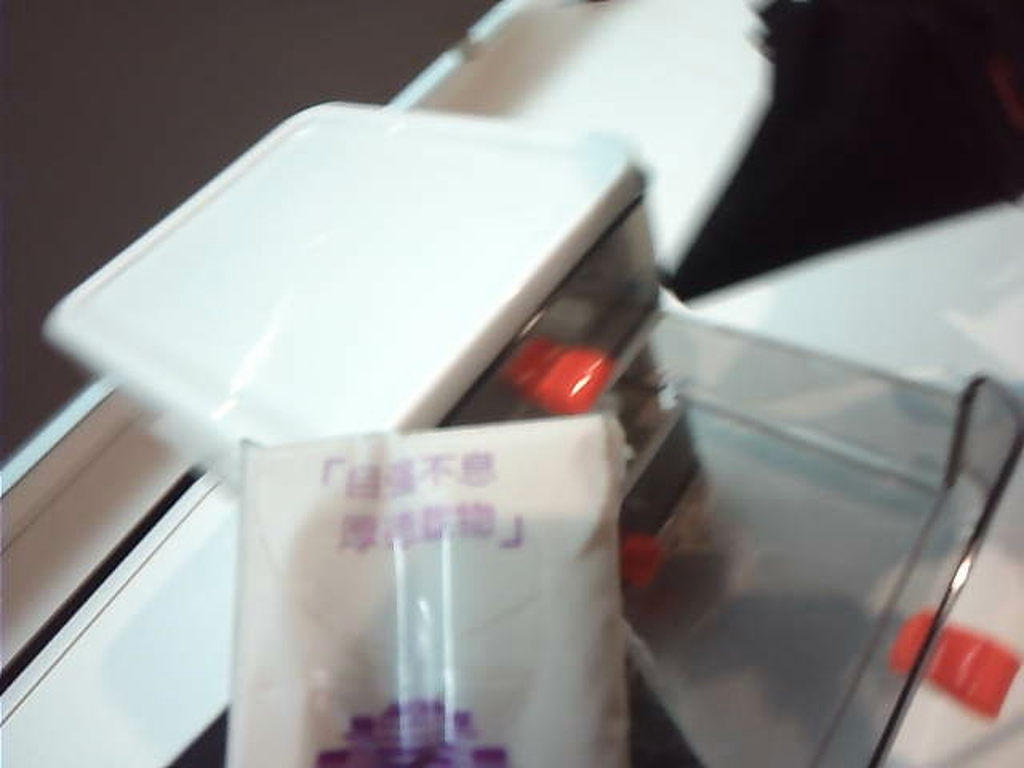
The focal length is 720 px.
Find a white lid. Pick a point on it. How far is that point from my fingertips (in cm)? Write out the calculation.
Where the fingertips would meet: pixel (454, 677), depth: about 9.5 cm
White lid: pixel (340, 284), depth: about 21.1 cm
Ahead = object depth - fingertip depth = 21.1 - 9.5 = 11.6 cm
Right of the fingertips: about -4.5 cm
Down from the fingertips: about -6.8 cm
Distance = sqrt(ahead^2 + right^2 + down^2) = sqrt(11.6^2 + (-4.5)^2 + (-6.8)^2) = 14.2 cm
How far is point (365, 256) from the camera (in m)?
0.22
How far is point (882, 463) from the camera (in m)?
0.29
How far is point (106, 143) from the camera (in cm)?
43.7
